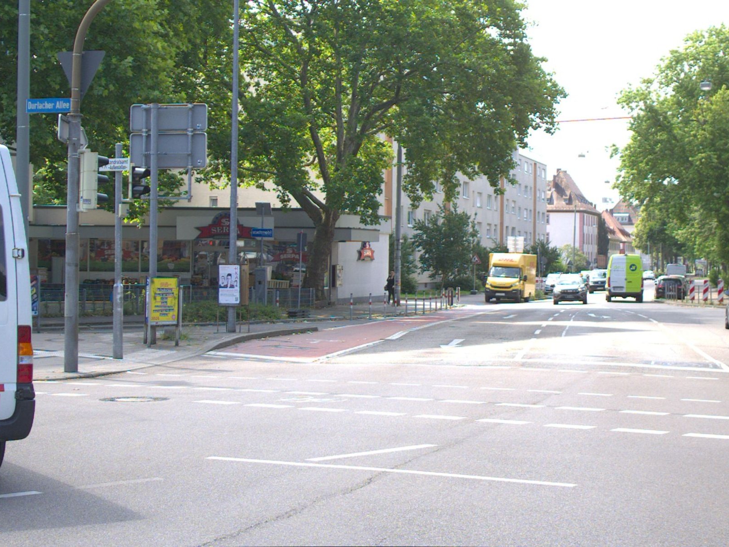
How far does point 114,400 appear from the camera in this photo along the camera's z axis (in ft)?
56.4

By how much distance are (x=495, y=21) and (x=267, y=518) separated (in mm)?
51791

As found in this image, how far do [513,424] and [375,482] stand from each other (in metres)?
4.37

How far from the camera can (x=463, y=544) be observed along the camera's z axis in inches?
334

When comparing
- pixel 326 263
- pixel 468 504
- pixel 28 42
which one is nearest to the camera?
pixel 468 504

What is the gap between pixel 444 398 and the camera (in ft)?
58.8

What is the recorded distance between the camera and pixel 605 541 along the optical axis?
28.3ft

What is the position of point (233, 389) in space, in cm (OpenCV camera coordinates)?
(-160, 142, 1910)

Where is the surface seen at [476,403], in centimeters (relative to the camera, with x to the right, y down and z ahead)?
(123, 143, 1725)

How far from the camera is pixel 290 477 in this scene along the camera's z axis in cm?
1102

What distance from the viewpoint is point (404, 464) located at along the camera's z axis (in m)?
11.6

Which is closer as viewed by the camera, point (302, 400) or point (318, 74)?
point (302, 400)

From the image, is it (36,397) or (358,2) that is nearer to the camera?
(36,397)

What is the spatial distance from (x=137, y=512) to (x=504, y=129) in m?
50.7

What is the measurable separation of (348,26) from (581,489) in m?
50.4

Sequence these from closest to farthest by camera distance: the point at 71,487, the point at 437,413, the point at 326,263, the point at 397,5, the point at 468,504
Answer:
1. the point at 468,504
2. the point at 71,487
3. the point at 437,413
4. the point at 397,5
5. the point at 326,263

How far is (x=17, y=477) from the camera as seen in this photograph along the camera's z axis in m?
10.5

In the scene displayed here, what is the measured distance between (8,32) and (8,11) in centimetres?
162

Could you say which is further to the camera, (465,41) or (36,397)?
(465,41)

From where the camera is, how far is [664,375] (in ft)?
73.9

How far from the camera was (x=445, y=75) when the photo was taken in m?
57.3

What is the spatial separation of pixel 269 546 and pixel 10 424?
230cm

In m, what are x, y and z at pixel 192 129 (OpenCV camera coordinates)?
(-3.18, -2.63, 28.79)
